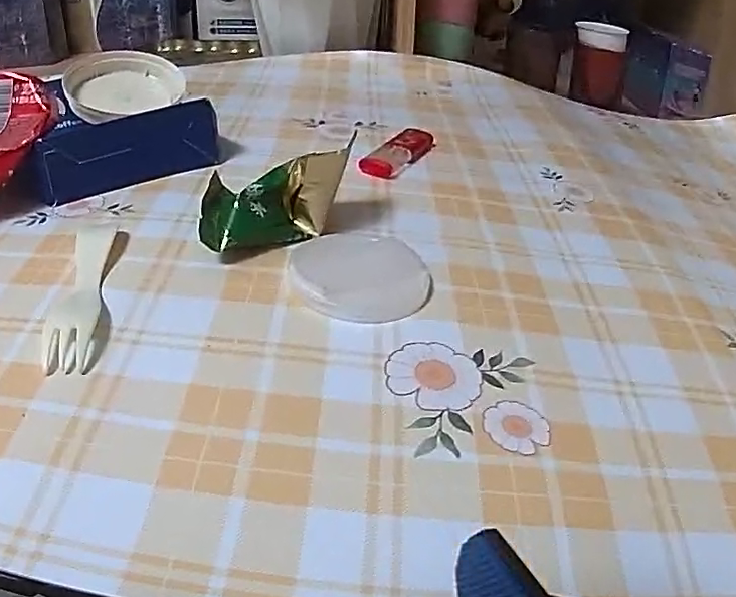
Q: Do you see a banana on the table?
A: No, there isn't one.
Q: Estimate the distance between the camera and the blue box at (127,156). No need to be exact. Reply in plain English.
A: Close to 346 millimeters.
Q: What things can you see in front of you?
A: A pale fork, a white lid, a green and gold wrapper, a small red packet, a dark blue box, a round white tub and a red package.
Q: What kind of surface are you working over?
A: A table with a checked, floral covering.
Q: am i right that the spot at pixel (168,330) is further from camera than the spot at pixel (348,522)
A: Yes
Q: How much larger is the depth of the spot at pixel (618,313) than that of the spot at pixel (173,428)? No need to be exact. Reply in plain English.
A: 95 millimeters.
